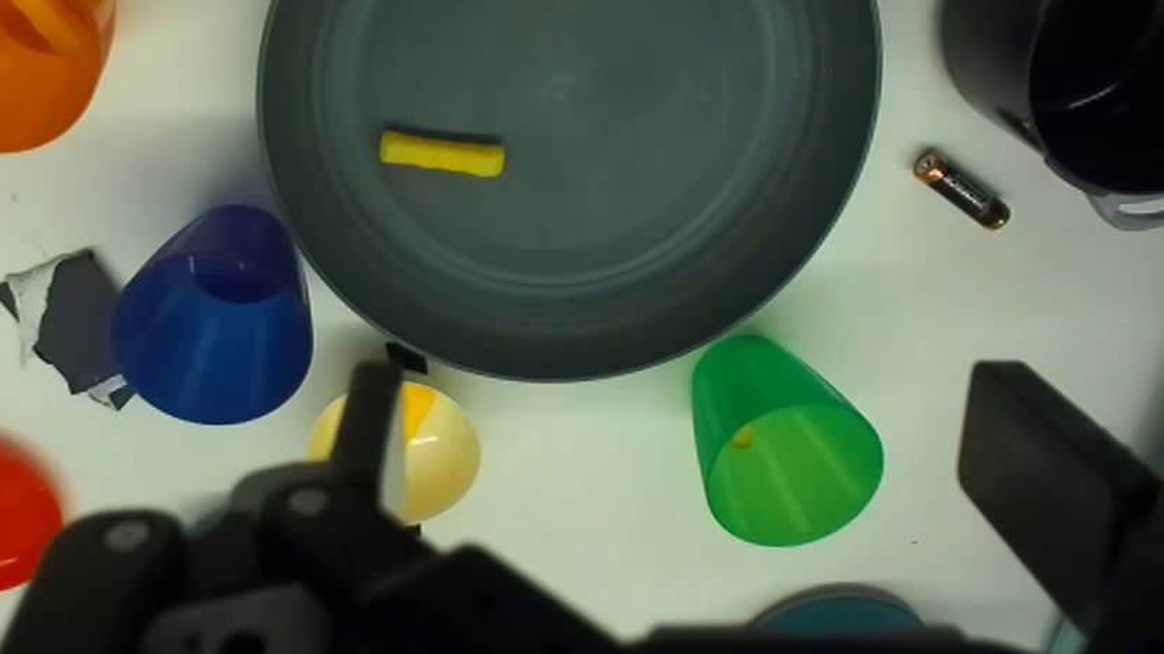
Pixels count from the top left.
<question>Would a gripper nudging the dark blue cup at column 213, row 340 straight to the image's vertical midline push it right or left?
A: left
B: right</question>
<answer>B</answer>
<question>If columns are counted from the image's left edge, is the dark blue cup at column 213, row 340's column number minus the green cup at column 785, row 457's positive or negative?
A: positive
B: negative</question>
<answer>B</answer>
<question>If this photo were flipped upside down, would the green cup at column 785, row 457 appear above the dark blue cup at column 213, row 340?
A: no
B: yes</question>
<answer>B</answer>
<question>If the photo were mistakenly rotated 180 degrees and then flipped top-to-bottom, which side of centre would the black pot at column 997, row 19 be on, left or right?
A: right
B: left</question>
<answer>B</answer>
